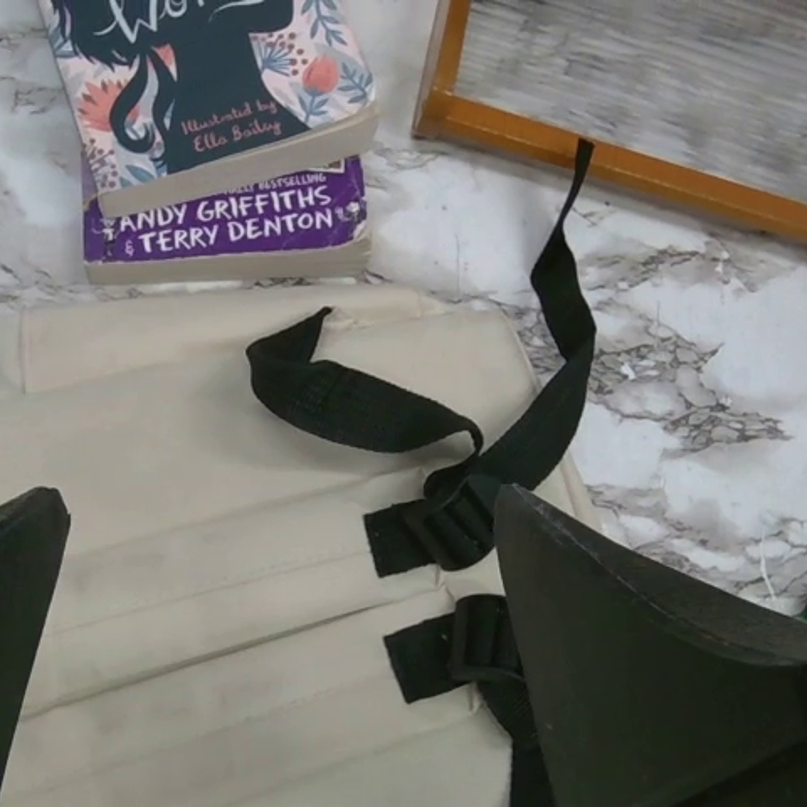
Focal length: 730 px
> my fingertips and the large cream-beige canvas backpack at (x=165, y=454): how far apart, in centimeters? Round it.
Around 14 cm.
